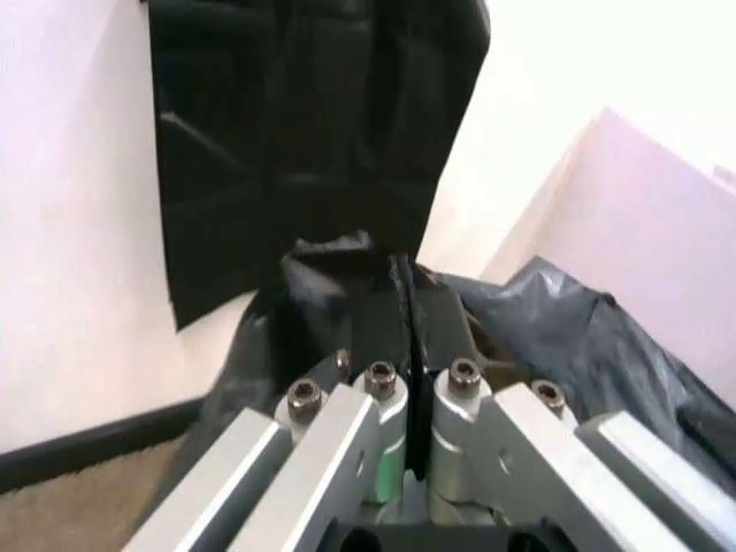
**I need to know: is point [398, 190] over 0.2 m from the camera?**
Yes.

